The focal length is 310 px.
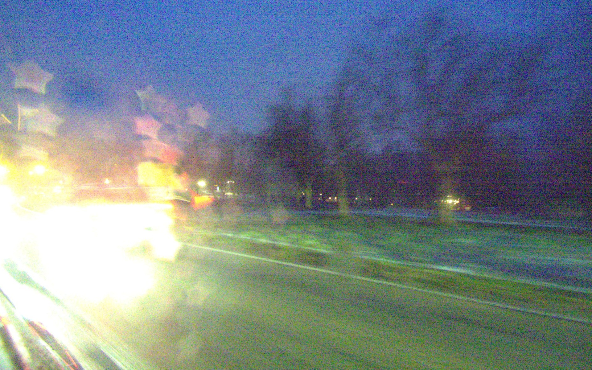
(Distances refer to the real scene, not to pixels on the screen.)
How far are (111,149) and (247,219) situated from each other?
22.9ft

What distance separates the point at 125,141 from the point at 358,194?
60.2 metres

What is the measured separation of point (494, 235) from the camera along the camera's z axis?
30.4ft

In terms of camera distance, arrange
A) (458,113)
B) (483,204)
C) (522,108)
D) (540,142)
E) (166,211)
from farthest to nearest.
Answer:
(483,204) → (540,142) → (458,113) → (522,108) → (166,211)

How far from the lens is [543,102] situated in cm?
1030

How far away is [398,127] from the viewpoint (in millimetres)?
12965

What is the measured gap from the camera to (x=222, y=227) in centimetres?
1230

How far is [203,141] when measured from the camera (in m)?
39.9

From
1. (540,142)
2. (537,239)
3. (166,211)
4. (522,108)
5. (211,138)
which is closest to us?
(166,211)

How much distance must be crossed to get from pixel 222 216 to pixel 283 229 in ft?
23.7

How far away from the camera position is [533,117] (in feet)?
43.4

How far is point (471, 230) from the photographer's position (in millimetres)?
10885

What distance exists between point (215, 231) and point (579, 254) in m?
9.79

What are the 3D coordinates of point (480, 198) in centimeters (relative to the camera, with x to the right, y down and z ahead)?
(1787, 136, 2905)

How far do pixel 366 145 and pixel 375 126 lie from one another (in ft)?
3.13

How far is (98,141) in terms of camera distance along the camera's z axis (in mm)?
13305

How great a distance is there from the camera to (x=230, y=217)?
17082 mm

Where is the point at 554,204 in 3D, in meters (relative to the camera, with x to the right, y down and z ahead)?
(55.19, 4.26, 64.54)

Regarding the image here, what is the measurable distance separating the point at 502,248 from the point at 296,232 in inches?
230

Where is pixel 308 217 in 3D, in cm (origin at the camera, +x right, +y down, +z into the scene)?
(91, 178, 1673)

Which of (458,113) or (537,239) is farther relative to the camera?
(458,113)

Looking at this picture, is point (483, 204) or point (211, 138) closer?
point (483, 204)

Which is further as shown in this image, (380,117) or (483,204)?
(483,204)
